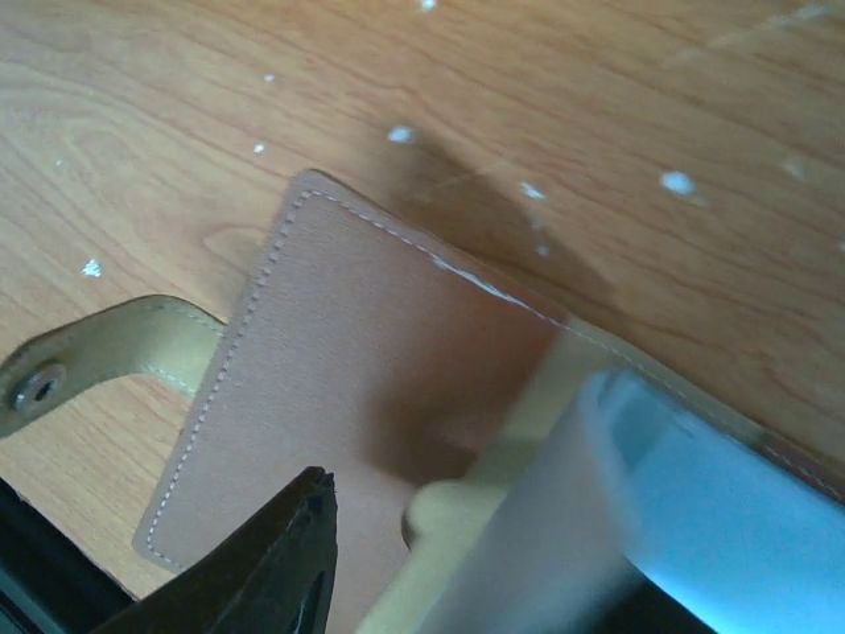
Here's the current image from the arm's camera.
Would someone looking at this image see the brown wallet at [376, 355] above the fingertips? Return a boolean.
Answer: True.
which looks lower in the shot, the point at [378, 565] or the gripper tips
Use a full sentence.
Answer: In the shot, the point at [378, 565] appears lower than the gripper tips.
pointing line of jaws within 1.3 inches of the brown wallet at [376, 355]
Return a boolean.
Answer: True
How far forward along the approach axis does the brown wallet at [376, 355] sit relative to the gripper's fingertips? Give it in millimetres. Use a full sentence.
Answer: The axial distance from the jaws to the brown wallet at [376, 355] is 27 millimetres.
